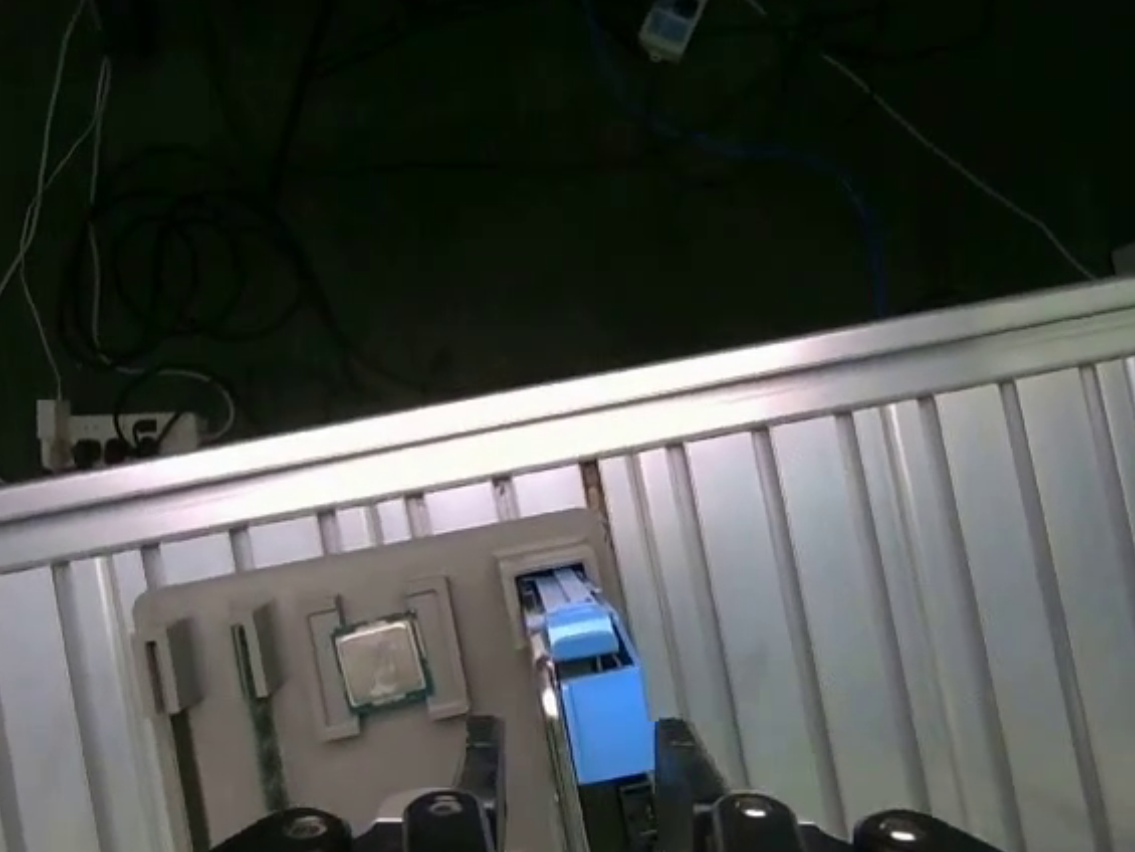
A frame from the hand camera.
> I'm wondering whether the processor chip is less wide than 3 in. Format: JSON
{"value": true}
